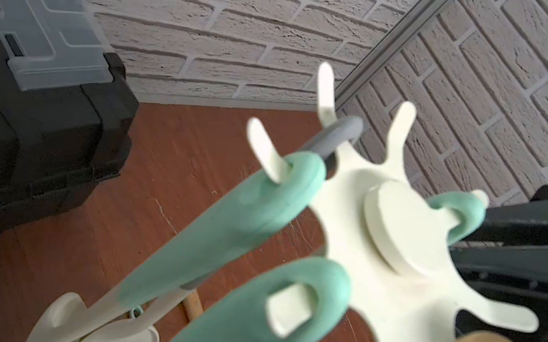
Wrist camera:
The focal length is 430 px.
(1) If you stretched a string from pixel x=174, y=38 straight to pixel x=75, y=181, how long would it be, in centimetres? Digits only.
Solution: 29.0
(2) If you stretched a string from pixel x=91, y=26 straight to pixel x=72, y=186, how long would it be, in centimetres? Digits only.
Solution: 14.5
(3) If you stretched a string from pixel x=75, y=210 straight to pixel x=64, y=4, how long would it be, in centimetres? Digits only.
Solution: 21.4
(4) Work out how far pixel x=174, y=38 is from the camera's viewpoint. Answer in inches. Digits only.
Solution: 24.5
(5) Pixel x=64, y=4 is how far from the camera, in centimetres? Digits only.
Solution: 39.6
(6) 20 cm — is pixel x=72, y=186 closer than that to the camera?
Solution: No.
